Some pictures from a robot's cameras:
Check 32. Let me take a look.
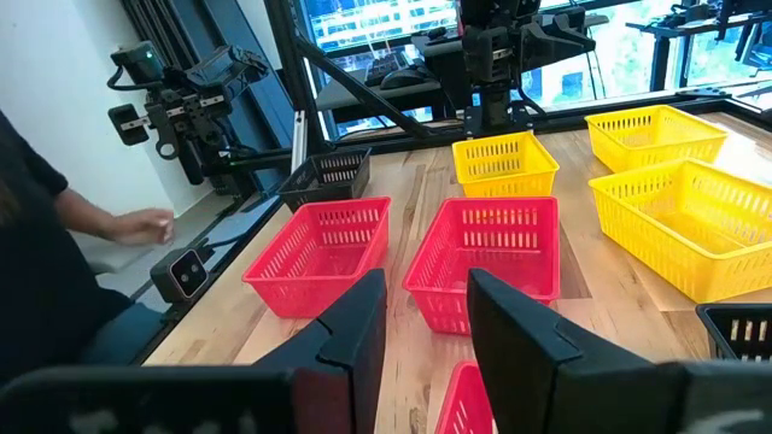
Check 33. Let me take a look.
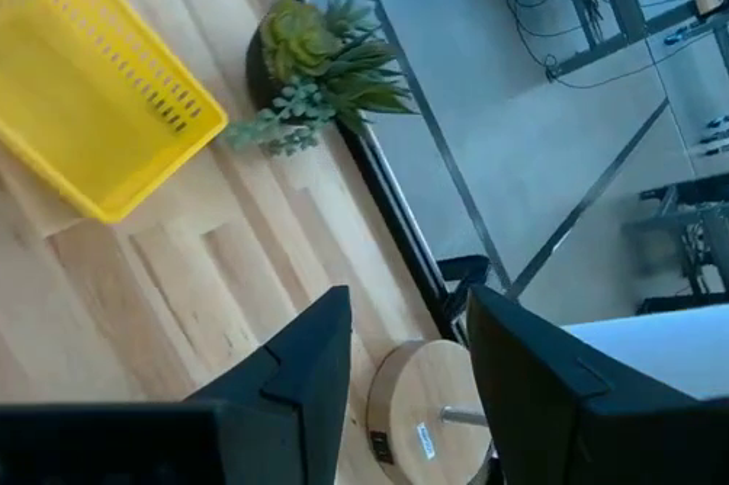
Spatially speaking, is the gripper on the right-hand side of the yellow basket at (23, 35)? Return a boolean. True
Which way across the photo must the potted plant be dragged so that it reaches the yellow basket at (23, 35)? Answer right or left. Left
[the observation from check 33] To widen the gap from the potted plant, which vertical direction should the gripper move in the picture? Down
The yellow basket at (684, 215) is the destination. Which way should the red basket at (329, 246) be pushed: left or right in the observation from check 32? Right
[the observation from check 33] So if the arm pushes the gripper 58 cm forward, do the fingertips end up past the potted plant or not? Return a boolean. True
